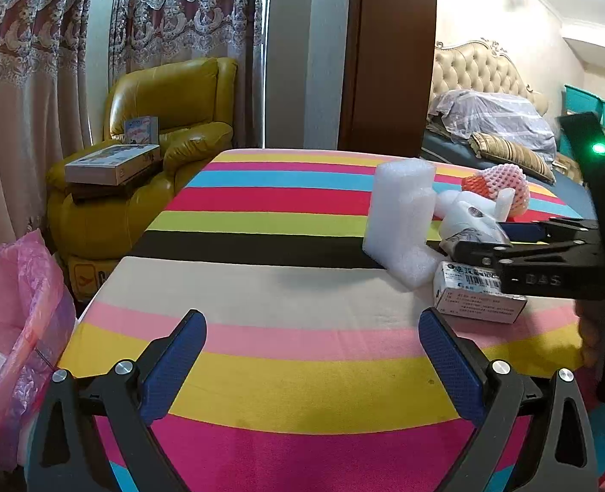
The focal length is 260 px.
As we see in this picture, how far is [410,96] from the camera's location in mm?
640

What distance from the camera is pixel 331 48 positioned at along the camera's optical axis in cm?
73.7

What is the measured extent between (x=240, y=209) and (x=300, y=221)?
0.233 feet

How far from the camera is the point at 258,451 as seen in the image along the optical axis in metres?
0.10

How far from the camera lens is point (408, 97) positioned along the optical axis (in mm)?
642

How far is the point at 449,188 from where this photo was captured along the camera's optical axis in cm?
36.2

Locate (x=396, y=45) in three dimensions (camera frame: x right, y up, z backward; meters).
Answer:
(0.259, 0.563, -0.544)

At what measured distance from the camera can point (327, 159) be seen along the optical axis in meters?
0.43

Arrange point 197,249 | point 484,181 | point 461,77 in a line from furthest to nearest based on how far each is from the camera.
point 461,77
point 484,181
point 197,249

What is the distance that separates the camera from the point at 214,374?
0.13 m

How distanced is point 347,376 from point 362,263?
0.338ft

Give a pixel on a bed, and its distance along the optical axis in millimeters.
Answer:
(495, 128), 1279 millimeters

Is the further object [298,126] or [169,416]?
[298,126]

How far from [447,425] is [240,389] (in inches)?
4.55

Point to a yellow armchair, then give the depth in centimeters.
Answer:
[161,128], 118.4 centimeters

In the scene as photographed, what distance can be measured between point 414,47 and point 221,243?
2.509ft

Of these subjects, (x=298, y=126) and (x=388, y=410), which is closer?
(x=388, y=410)

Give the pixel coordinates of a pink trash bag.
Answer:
(11, 321)

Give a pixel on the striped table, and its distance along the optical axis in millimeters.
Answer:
(290, 385), 130 millimeters

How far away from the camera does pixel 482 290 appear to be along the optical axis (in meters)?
0.15

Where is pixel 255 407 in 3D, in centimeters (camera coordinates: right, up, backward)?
(-2.5, -8.4, -11.8)
